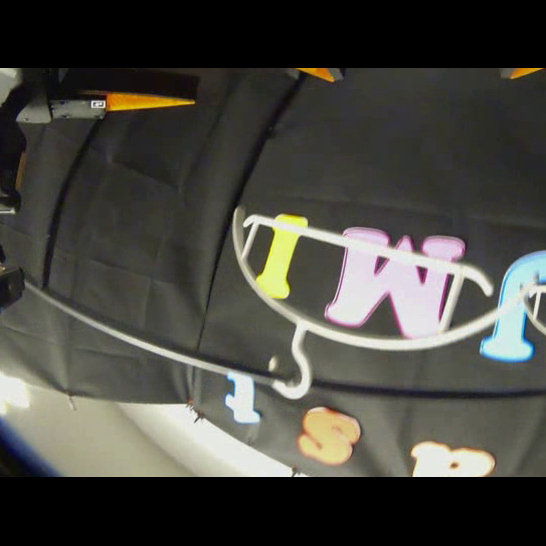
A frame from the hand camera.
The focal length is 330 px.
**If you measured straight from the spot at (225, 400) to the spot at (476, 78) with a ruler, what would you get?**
Taking depth into account, the spot at (225, 400) and the spot at (476, 78) are 145.6 centimetres apart.

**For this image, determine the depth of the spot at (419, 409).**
From where the picture was taken, the spot at (419, 409) is about 70.7 centimetres away.

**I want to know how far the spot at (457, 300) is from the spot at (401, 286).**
Measured in 3D, the distance from the spot at (457, 300) to the spot at (401, 286) is 14.7 centimetres.

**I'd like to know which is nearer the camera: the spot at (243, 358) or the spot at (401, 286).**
Of the spot at (243, 358) and the spot at (401, 286), the one in front from the camera's view is the spot at (401, 286).

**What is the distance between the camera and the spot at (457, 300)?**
Looking through the camera, the spot at (457, 300) is about 66.6 centimetres away.

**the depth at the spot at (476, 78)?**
The spot at (476, 78) appears at a camera distance of 61.0 centimetres.

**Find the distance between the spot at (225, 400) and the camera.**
In this image, the depth of the spot at (225, 400) is roughly 111.2 centimetres.

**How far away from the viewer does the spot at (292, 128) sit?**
Along the camera's viewing axis, the spot at (292, 128) is 101.3 centimetres out.

